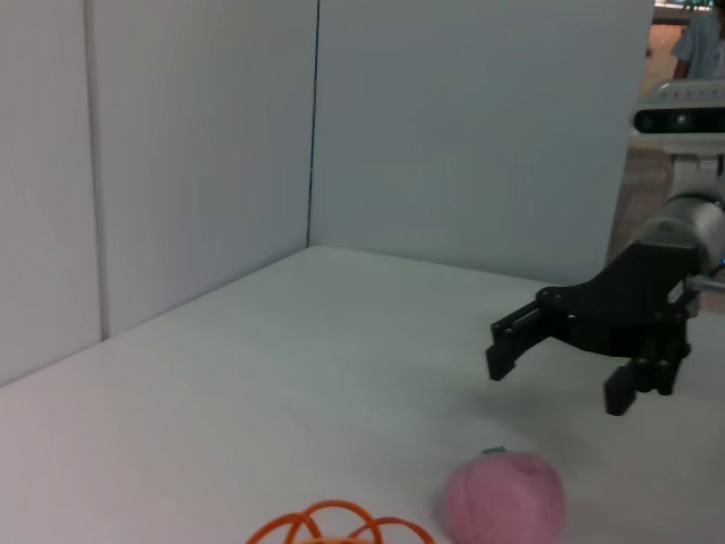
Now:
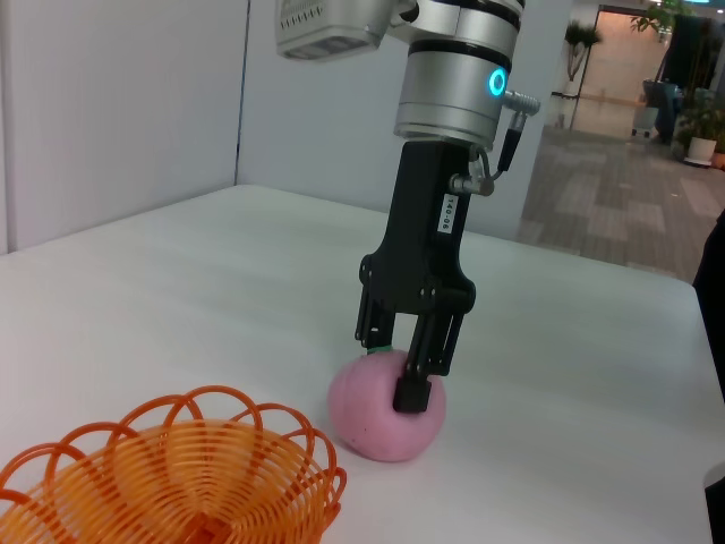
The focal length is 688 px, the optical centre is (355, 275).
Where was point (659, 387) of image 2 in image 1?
out of view
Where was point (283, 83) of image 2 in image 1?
[351, 144]
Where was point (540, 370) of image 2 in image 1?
[654, 444]
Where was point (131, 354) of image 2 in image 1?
[233, 449]
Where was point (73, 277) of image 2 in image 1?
[166, 363]
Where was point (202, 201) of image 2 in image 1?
[278, 267]
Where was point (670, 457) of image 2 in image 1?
out of view
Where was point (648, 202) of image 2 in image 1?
hidden
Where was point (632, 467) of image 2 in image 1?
out of view
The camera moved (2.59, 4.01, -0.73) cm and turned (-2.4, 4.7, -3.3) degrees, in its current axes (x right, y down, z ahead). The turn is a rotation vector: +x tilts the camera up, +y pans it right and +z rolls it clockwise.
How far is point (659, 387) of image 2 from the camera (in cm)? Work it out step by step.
In image 1: out of view, so can't triangulate
Depth by eye ≈ 54.2 cm
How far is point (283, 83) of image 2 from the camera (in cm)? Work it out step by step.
In image 1: (351, 144)
Lens distortion: small
With the camera's turn undone = (351, 144) rotated by (2.4, -4.7, 3.3) degrees = (303, 112)
Disparity in y = 112 - 83 = 29 px
Pixels from centre = 112 - 275 = -163 px
Depth = (focal length × move down - pixels from centre × move ahead) / disparity = (688 × 4.01 - (-163) × (-0.73)) / 29 = (2758.88 - 118.99) / 29 = 2639.89 / 29 = 91.0 cm
